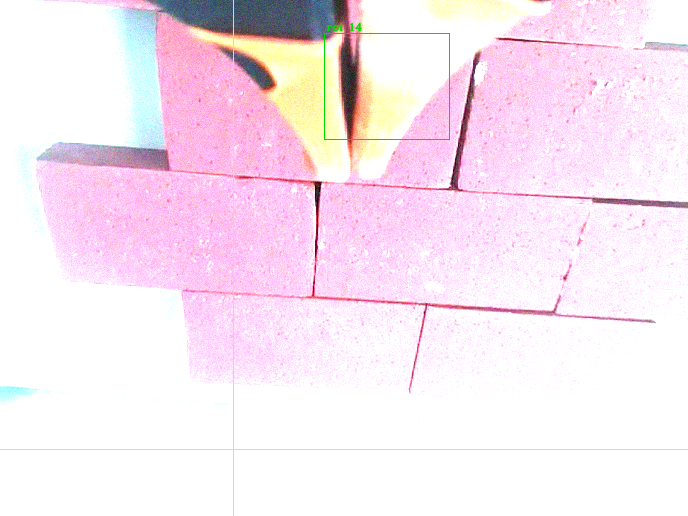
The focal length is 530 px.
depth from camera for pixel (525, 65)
~40.9 cm

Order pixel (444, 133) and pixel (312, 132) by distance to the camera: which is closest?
pixel (312, 132)

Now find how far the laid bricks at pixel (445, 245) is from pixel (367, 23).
~43.8 cm

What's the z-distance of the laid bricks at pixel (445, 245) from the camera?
~49.1 cm

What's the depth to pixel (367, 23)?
~6.3 cm

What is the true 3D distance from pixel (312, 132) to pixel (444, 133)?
~36.5 cm

